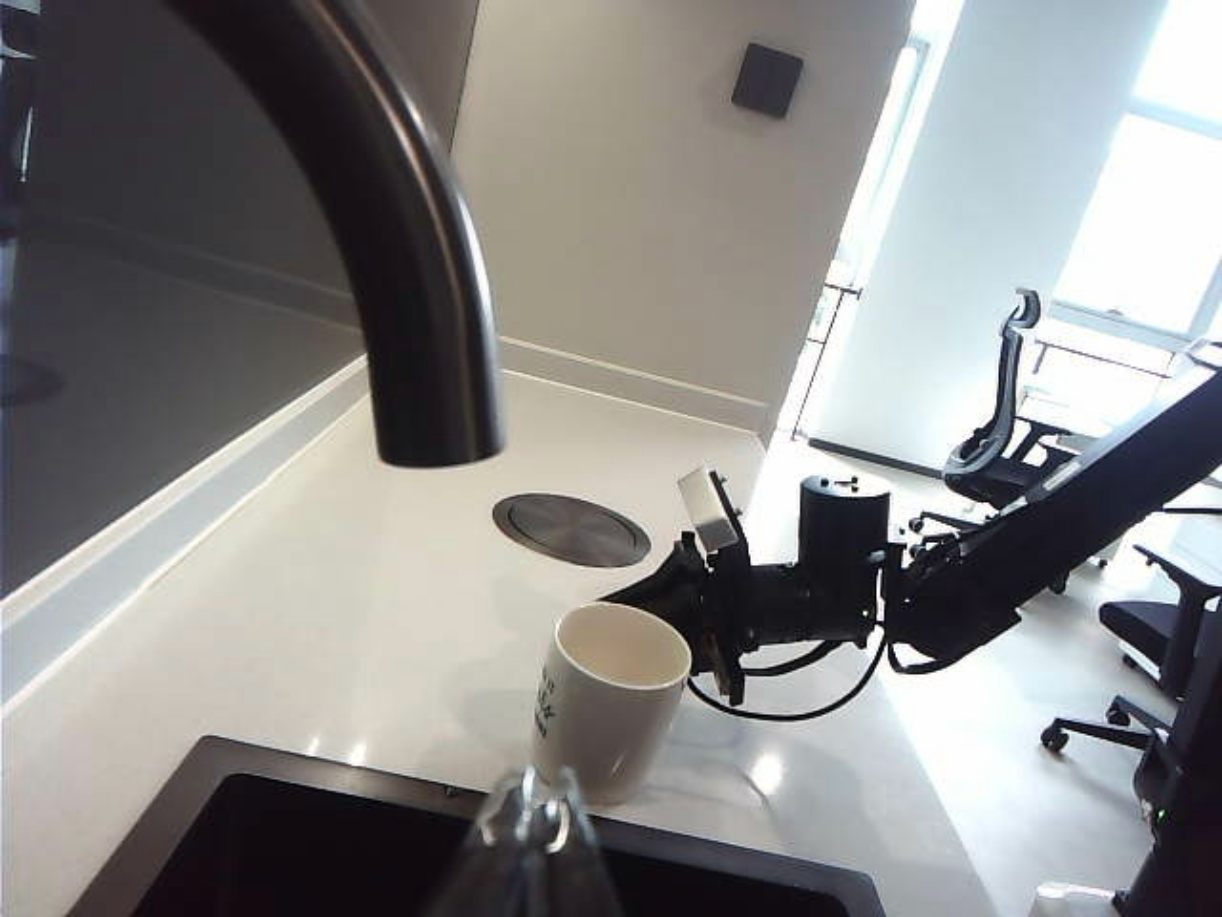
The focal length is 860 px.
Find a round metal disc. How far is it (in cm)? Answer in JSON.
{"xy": [569, 530], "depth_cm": 88.8}
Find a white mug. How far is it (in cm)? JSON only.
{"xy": [621, 734], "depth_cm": 51.0}
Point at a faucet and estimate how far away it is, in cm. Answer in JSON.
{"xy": [312, 58], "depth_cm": 13.0}
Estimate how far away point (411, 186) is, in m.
0.138
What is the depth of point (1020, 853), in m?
1.870
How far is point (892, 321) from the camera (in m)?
4.276
